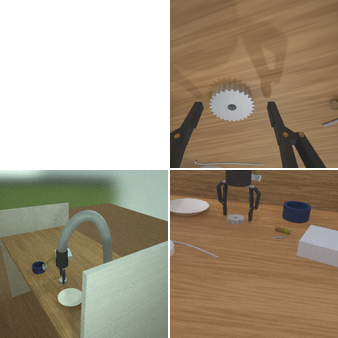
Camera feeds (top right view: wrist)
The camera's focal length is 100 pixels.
1. From where this photo was taken, how far away is the point at column 261, row 74? Tell me briefly.
The depth is 5.0 inches.
2. Distance from camera: which is greater, the gear seen at column 231, row 98 or the point at column 245, row 10? Tell me briefly.
The gear seen at column 231, row 98 is further away.
3. Is the point at column 335, row 46 nearer than 8 inches to the camera or not?
yes
4. What distance is the point at column 304, row 100 from the camera at? Tell me briefly.
6.2 inches.
